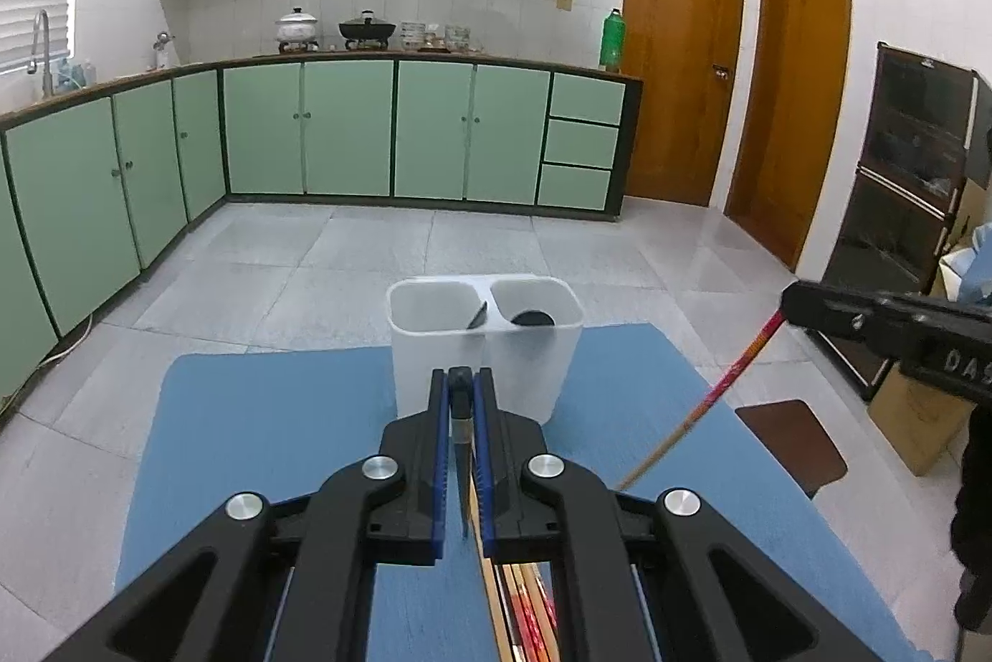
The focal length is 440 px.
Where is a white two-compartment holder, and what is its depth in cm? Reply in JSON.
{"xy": [484, 353], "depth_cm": 31.3}
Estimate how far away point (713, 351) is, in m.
1.296
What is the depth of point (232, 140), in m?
2.016
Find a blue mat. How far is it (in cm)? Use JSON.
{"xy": [288, 425], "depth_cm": 35.8}
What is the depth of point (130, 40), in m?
1.607
